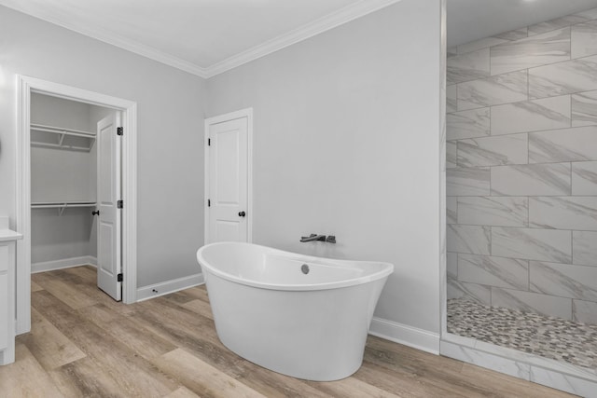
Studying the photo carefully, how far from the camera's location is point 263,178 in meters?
3.28

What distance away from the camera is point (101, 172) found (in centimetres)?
361

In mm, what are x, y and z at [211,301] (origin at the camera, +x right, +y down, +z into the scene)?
(-643, 757, 2299)

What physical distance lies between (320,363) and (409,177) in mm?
1411

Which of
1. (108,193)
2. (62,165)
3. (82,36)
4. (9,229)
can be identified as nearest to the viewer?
(9,229)

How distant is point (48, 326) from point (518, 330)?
382 centimetres

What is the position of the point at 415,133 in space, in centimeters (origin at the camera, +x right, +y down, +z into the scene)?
(86, -48, 229)

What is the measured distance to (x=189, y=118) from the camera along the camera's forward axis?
371 centimetres

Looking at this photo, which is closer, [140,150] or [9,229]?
[9,229]

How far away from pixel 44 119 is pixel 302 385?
15.8ft

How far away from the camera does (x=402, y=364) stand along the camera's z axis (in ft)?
6.70

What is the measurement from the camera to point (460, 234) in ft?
10.5

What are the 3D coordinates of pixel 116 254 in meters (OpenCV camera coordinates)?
(-1.88, 0.58, 3.21)

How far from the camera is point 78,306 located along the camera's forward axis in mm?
3041

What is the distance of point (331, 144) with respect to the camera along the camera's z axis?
2.74 meters

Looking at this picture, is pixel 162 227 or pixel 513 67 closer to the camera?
pixel 513 67

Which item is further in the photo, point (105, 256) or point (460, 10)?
point (105, 256)

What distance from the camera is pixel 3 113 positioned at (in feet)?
7.87

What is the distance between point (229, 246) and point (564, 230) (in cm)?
297

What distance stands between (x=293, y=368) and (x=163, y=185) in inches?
96.7

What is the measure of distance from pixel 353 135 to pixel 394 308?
1.42 metres

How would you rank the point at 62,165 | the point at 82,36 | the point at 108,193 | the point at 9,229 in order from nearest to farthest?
the point at 9,229
the point at 82,36
the point at 108,193
the point at 62,165

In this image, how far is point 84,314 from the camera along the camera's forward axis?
284cm
